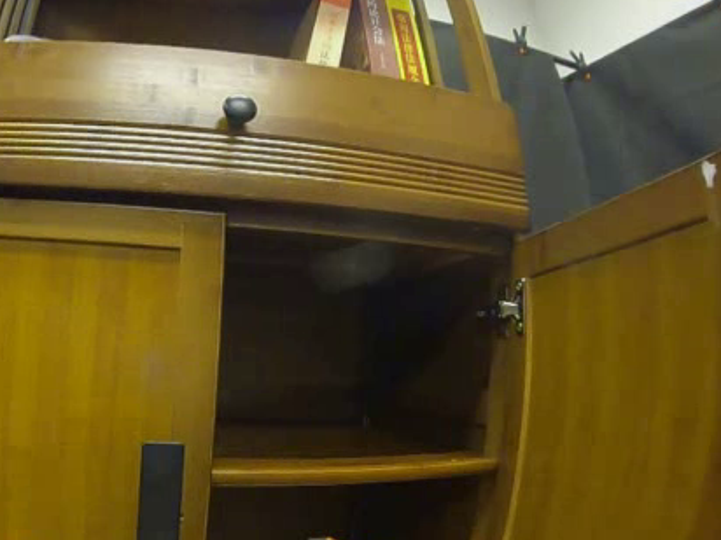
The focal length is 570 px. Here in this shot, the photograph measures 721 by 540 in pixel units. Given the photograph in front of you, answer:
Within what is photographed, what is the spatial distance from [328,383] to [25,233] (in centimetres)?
54.7

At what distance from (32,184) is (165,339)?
0.556ft

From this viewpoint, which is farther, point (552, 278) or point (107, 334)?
point (552, 278)

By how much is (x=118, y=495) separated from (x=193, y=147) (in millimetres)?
313

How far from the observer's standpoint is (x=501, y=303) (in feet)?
1.689

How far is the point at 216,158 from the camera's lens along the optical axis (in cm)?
42.4

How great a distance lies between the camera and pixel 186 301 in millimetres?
402

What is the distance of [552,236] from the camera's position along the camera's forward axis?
47.4cm

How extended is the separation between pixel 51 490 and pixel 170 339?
16.0 cm

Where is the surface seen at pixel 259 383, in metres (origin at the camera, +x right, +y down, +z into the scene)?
(-0.139, 0.184, 0.773)

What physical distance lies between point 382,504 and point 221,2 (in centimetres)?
95.4

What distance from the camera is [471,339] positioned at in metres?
0.581

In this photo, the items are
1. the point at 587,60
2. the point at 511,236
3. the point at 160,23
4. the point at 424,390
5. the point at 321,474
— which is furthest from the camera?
the point at 587,60

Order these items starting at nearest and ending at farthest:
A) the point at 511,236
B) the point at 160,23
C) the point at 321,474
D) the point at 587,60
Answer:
the point at 321,474
the point at 511,236
the point at 160,23
the point at 587,60

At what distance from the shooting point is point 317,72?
0.481 meters

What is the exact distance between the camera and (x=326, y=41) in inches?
26.48

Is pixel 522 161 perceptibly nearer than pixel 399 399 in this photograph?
Yes

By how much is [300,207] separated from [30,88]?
25.0 centimetres

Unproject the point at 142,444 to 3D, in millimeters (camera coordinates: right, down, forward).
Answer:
(-143, 137, 343)

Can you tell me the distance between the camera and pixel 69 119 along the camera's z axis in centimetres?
38.2

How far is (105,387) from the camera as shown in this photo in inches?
14.36

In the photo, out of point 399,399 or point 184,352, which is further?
point 399,399

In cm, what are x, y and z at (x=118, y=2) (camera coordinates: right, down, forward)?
(-38.2, -55.1, 82.0)
